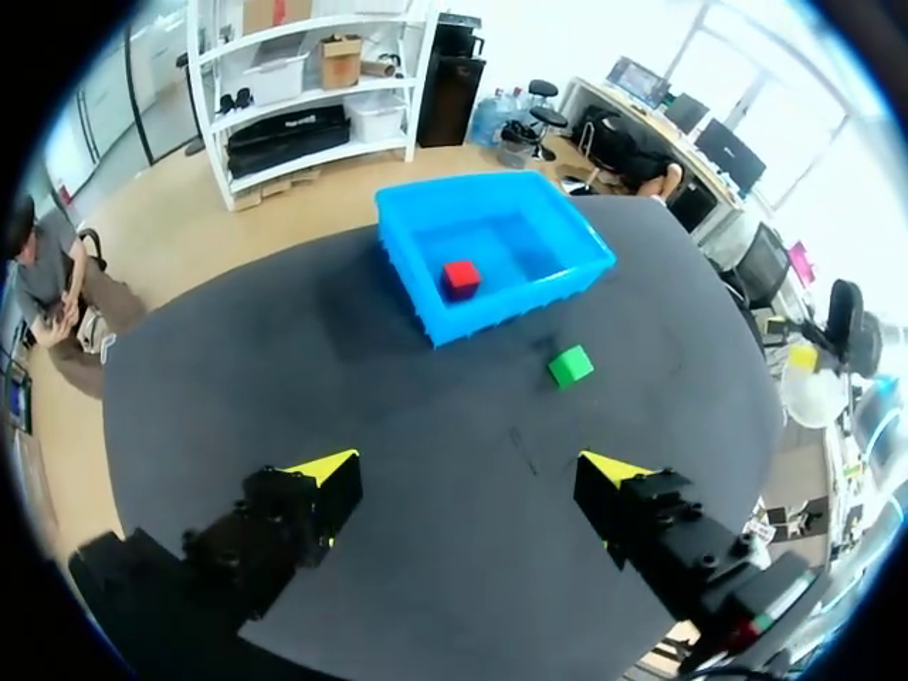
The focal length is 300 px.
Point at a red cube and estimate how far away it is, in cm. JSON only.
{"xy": [457, 277], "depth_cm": 28.8}
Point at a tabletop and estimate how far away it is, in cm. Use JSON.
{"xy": [285, 369], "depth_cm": 24.5}
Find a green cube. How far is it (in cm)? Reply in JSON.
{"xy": [571, 366], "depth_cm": 27.9}
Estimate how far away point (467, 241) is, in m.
0.352
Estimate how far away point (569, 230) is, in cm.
34.1
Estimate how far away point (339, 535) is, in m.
0.194
